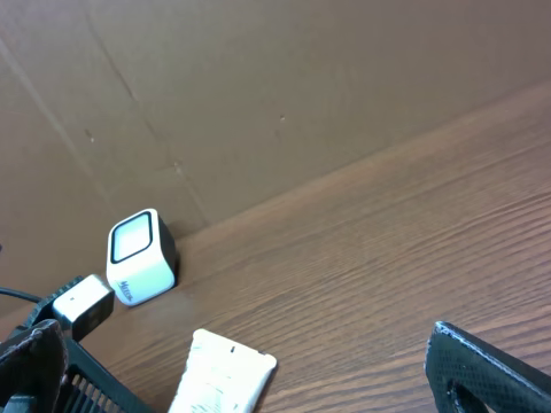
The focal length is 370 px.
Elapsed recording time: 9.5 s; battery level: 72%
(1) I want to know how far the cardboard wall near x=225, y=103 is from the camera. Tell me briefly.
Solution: Approximately 58.8 cm.
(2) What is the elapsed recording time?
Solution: 9.5 s
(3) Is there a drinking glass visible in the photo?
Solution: No, there is no drinking glass visible.
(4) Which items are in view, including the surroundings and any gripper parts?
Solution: White cube-shaped object, white packet, black gripper parts, black cable, wood-grain surface, brown wall
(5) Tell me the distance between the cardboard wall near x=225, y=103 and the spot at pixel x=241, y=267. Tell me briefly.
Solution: Estimated: 26.3 cm.
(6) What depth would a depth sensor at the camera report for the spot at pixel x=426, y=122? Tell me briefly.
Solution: I'd say 61.8 cm.
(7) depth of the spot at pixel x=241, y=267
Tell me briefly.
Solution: Approximately 50.4 cm.
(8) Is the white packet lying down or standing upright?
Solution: The white packet is lying down.
